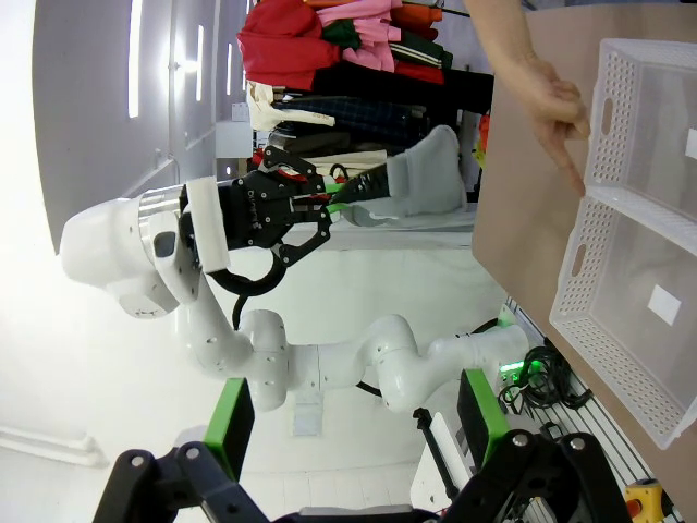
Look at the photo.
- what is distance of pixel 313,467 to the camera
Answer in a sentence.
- The camera's distance to pixel 313,467 comes out to 8.9 ft.
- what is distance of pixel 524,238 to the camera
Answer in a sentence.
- The camera's distance to pixel 524,238 comes out to 2.4 ft.
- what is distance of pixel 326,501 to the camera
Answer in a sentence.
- The camera's distance to pixel 326,501 comes out to 8.3 ft.
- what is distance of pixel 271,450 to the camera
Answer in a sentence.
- The camera's distance to pixel 271,450 comes out to 8.4 ft.
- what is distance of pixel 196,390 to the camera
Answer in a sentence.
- The camera's distance to pixel 196,390 comes out to 7.0 ft.
